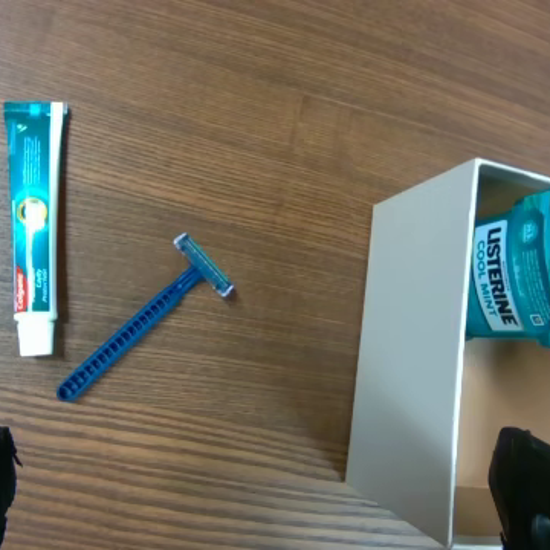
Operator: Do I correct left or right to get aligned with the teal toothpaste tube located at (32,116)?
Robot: Left.
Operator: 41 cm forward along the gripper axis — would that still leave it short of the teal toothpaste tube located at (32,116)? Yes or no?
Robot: No.
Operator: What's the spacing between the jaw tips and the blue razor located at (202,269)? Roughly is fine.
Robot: 20 cm.
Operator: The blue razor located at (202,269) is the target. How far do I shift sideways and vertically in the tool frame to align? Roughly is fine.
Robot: 3 cm left and 5 cm down.
